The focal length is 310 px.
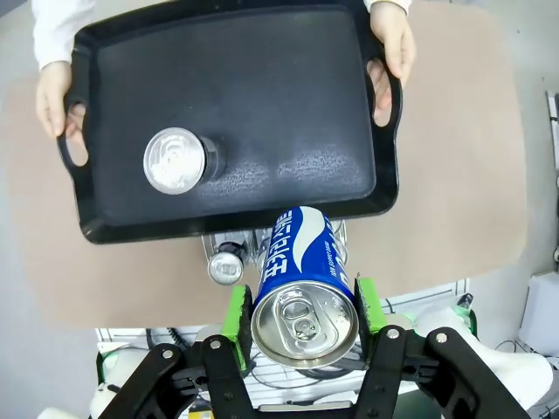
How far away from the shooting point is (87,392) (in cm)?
155.9

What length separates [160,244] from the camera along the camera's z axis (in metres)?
0.568

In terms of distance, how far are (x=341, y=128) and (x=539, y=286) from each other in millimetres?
1962

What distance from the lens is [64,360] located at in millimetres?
1510

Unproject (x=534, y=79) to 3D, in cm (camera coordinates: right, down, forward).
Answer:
(152.1, -88.0, 133.7)

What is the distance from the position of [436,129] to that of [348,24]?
11.30 inches

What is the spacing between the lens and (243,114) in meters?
0.379

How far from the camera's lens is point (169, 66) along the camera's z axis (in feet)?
1.184

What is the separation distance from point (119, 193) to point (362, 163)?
330mm

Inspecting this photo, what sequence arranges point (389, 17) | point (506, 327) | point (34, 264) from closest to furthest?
1. point (389, 17)
2. point (34, 264)
3. point (506, 327)

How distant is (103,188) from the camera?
387mm

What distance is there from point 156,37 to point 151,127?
12.9cm

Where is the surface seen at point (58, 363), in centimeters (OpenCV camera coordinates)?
(-146.3, 89.7, 151.2)

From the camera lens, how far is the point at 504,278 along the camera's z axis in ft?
5.140

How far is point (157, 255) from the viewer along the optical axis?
1.877 ft

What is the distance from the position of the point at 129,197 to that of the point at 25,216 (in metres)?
0.410

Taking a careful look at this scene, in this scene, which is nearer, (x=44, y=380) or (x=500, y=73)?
(x=500, y=73)

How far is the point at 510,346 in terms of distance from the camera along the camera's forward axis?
1.678 meters

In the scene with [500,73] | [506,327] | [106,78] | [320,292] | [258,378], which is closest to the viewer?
[320,292]

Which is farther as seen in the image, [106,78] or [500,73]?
[500,73]

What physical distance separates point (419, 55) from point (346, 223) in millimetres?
362

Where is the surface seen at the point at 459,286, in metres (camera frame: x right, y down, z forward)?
(0.474, 0.170, 0.756)

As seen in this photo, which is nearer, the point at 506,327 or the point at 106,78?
the point at 106,78
